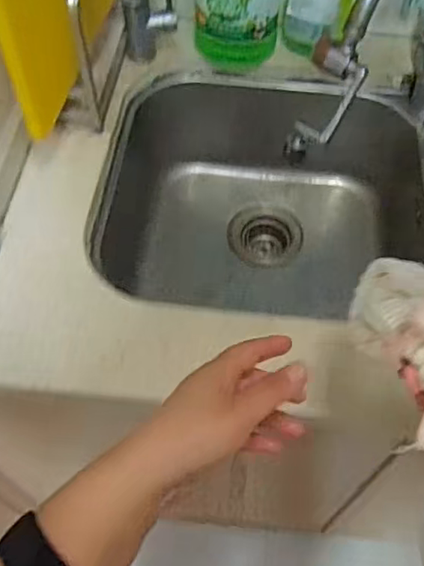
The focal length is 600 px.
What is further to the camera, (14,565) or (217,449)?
(217,449)

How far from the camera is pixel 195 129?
1011mm

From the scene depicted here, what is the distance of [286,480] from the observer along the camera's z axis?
1.277 meters

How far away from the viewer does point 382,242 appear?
34.40 inches

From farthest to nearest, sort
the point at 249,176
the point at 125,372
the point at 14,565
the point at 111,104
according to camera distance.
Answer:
the point at 249,176
the point at 111,104
the point at 125,372
the point at 14,565

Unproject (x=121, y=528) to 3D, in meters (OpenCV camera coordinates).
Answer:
(-0.049, 0.133, 0.338)

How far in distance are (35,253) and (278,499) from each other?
86.3 centimetres

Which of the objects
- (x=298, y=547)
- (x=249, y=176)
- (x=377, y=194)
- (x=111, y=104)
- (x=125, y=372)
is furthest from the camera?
(x=298, y=547)

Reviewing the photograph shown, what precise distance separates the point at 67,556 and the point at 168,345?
0.300 metres

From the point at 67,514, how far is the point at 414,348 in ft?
0.755

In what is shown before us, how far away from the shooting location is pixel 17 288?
62.9 centimetres

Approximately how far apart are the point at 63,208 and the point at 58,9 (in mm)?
215

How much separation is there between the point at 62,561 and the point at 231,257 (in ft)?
2.089

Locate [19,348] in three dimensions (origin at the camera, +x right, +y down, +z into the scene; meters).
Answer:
(-0.192, 0.065, 0.611)

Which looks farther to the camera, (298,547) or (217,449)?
(298,547)

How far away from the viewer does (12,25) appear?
0.521 m

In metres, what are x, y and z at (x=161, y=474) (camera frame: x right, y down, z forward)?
(-0.028, 0.107, 0.345)

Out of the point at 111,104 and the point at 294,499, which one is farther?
the point at 294,499

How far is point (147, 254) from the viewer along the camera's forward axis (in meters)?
0.892

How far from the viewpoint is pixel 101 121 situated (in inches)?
29.59

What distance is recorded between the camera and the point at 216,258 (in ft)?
3.006

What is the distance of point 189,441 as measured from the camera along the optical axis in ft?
1.146

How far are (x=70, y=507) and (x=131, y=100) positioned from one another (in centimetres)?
59.0
